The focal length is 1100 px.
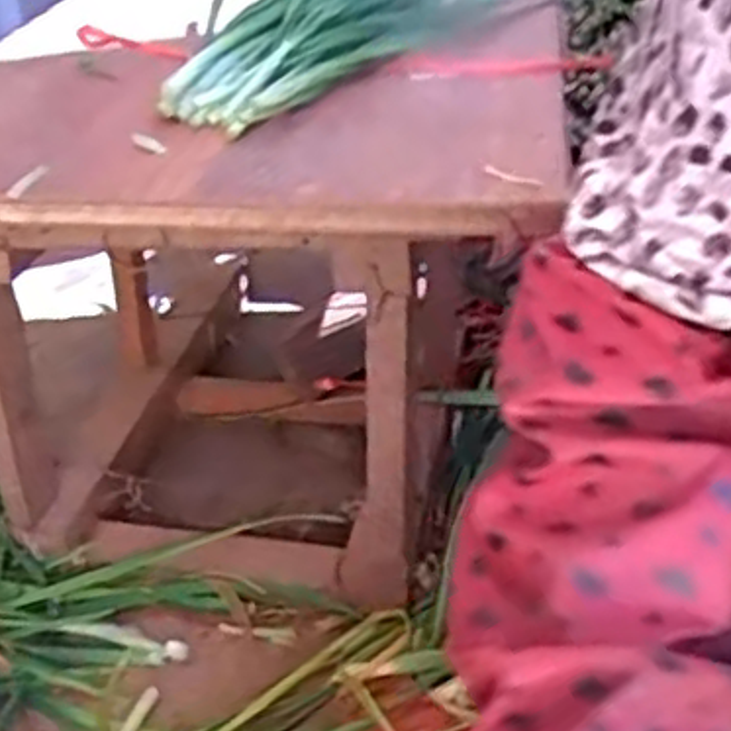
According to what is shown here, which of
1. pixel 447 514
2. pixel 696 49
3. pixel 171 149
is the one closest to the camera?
pixel 696 49

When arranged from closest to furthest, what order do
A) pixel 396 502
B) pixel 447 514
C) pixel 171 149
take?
pixel 171 149
pixel 396 502
pixel 447 514

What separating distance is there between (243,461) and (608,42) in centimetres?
49.8

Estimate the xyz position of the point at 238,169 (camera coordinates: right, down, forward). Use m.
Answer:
(-0.060, -0.093, 0.517)

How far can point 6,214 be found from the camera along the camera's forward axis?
0.501 meters

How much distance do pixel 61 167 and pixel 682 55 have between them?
0.326 m

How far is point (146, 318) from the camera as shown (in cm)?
83.9

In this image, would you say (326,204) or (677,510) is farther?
(326,204)

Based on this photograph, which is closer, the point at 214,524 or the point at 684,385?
the point at 684,385

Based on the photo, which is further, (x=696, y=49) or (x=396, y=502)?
(x=396, y=502)

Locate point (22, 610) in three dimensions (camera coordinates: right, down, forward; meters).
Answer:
(-0.205, 0.147, 0.643)

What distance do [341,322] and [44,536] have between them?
1.097 feet

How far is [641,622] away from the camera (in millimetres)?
308

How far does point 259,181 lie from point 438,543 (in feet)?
0.951

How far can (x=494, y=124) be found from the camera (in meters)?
0.569

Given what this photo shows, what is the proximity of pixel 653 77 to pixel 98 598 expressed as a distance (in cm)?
48.2

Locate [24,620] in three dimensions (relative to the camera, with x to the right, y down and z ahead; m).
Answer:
(-0.200, 0.150, 0.631)

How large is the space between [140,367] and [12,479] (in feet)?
0.621

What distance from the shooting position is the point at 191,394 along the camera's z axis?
840 mm

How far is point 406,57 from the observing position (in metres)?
0.640

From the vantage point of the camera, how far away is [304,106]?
0.577 meters

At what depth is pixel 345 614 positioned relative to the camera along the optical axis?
66.4 cm

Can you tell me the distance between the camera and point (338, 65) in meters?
0.617
